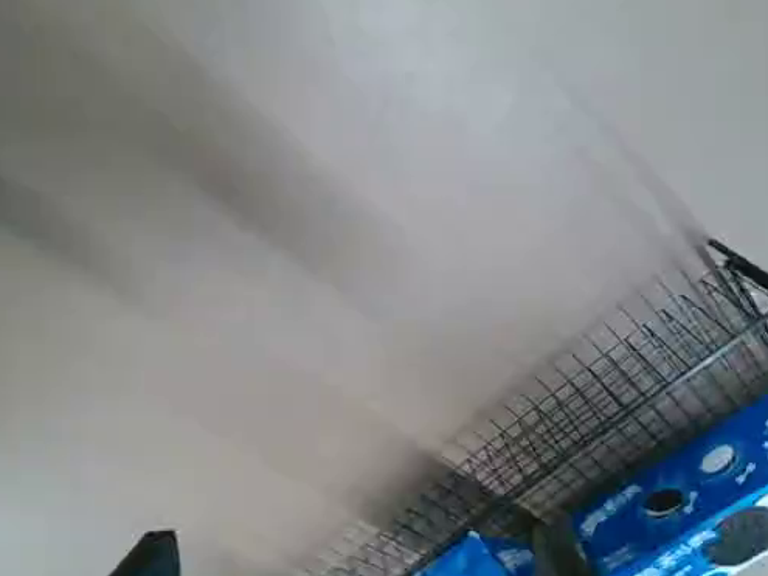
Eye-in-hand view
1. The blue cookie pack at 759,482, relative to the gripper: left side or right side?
right
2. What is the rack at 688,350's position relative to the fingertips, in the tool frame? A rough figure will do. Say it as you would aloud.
right: one hundred eighty-four millimetres, up: fourteen millimetres, forward: two hundred eight millimetres
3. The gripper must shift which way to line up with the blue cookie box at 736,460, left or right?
right
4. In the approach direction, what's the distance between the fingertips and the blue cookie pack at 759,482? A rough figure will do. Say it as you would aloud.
one hundred seventy-nine millimetres
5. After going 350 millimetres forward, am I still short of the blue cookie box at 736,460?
no
